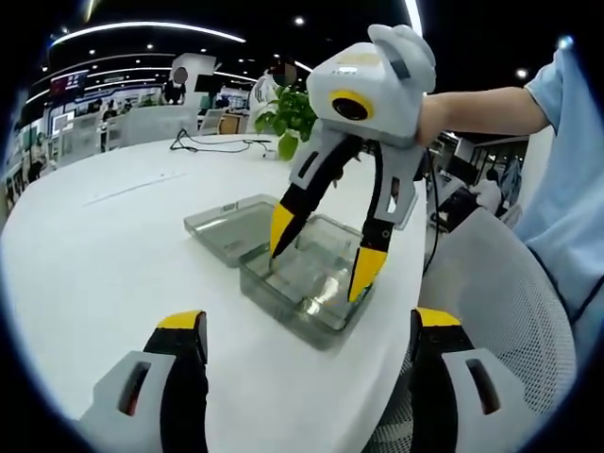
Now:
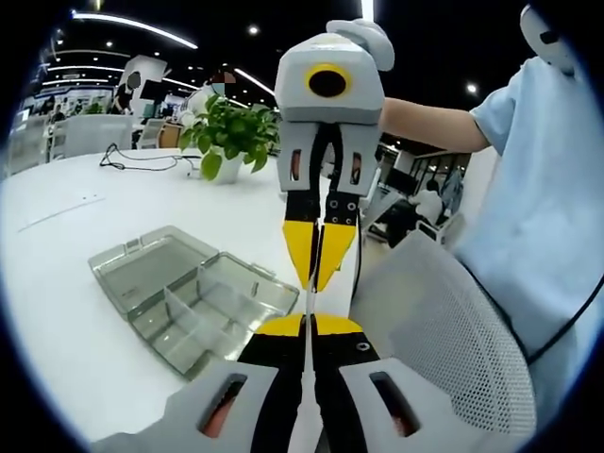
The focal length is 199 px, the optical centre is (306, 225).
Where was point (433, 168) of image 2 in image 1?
[493, 157]
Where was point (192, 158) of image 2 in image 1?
[264, 141]
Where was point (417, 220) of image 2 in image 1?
[478, 207]
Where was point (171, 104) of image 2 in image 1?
[225, 95]
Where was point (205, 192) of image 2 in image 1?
[284, 171]
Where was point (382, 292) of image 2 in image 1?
[451, 260]
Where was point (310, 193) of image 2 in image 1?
moved
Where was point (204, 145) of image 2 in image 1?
[279, 129]
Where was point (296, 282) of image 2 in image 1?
hidden
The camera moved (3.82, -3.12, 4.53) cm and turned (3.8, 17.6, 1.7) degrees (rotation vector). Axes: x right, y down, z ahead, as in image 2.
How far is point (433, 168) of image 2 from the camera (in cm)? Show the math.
In image 1: (493, 157)
Lens distortion: too large to triangulate
Depth by eye ≈ 415.9 cm
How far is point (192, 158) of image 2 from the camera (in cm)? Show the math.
In image 1: (264, 141)
Lens distortion: too large to triangulate
Depth by eye ≈ 84.5 cm
